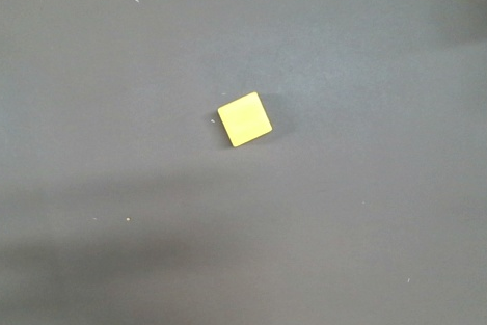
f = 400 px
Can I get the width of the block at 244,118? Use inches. Approximately 2.1 in.
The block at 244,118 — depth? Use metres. About 0.464 m.
